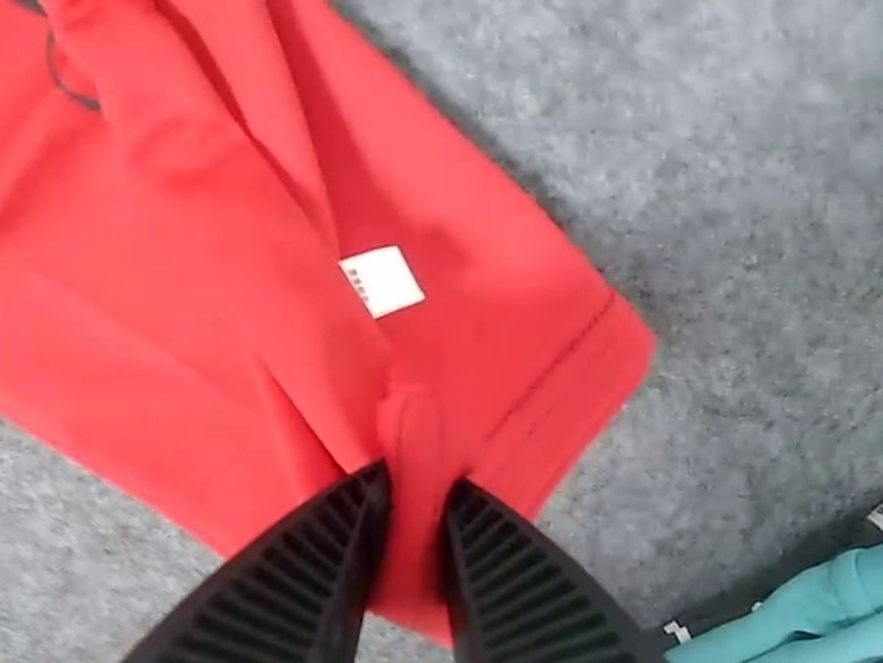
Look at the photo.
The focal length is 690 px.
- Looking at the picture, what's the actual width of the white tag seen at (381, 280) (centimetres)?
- 1.5 cm
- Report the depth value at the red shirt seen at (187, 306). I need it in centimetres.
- 18.3 cm
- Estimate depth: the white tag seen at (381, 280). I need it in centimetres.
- 18.0 cm
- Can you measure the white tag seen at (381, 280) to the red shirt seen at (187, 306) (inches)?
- 2.1 in
